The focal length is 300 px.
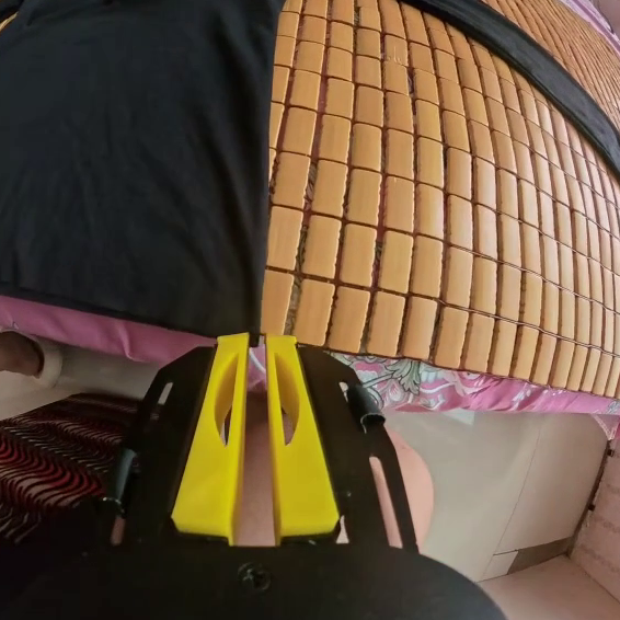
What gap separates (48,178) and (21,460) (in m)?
0.351

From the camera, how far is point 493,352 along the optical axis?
191 mm

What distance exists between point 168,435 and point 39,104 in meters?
0.289

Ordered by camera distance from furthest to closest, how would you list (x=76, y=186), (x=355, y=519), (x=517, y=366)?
1. (x=517, y=366)
2. (x=76, y=186)
3. (x=355, y=519)

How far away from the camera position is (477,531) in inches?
31.46

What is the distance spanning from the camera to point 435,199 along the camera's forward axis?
0.636ft

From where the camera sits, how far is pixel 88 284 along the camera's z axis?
154 mm

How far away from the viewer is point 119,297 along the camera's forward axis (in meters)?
0.157

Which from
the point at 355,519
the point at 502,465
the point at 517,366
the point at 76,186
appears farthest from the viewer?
the point at 502,465

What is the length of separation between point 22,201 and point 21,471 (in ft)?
1.045

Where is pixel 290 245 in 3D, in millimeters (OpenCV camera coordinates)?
(-11, -38, 177)

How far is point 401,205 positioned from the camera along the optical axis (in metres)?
0.189

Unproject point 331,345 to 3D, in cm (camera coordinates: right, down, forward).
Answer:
(1.3, 2.0, 17.8)

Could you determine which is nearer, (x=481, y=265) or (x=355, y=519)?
(x=355, y=519)

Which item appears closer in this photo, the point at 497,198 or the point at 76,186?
the point at 76,186

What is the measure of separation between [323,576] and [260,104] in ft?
0.752

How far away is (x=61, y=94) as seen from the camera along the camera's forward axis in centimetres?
15.8

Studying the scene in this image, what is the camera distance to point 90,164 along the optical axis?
0.518ft

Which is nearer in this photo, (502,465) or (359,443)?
(359,443)

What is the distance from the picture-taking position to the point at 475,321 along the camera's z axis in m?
0.190

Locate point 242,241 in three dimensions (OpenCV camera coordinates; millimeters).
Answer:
(-37, -39, 168)

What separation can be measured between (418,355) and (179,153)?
0.195m

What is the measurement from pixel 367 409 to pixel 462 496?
1.010 m
